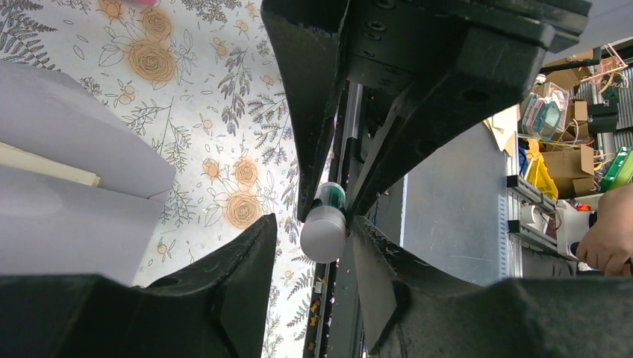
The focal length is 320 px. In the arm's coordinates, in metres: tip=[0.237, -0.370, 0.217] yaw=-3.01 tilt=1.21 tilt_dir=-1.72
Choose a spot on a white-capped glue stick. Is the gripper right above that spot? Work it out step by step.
White-capped glue stick: at (324, 233)
Spot straight below the gripper: (313, 222)
Gap right in the picture: about -0.004 m
Gap up in the picture: about -0.007 m
Picture right, in the arm's axes = (cos(yaw), sin(yaw)) = (cos(-3.01), sin(-3.01)) = (-0.991, -0.131)
Picture up, in the arm's axes = (-sin(yaw), cos(yaw)) = (0.131, -0.991)
Move = gap right * picture right + gap up * picture up = -0.004 * (-0.991, -0.131) + (-0.007) * (0.131, -0.991) = (0.003, 0.007) m
Goal = tip + move = (0.237, -0.370) + (0.003, 0.007) = (0.240, -0.363) m
Distance to move = sqrt(0.003^2 + 0.007^2) = 0.008 m
Lined up (within 0.02 m)? 0.008 < 0.02, so yes
